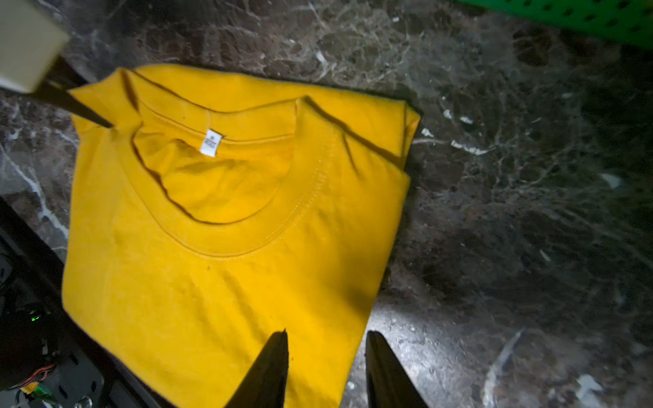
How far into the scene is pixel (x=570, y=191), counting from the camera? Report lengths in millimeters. 107 mm
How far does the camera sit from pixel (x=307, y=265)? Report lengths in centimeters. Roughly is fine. 13 cm
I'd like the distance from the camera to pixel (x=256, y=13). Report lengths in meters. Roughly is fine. 0.16 m
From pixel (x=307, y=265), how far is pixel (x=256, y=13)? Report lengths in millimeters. 162 mm
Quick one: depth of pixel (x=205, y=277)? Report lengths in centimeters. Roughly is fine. 16 cm
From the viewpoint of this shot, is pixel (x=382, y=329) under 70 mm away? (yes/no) no
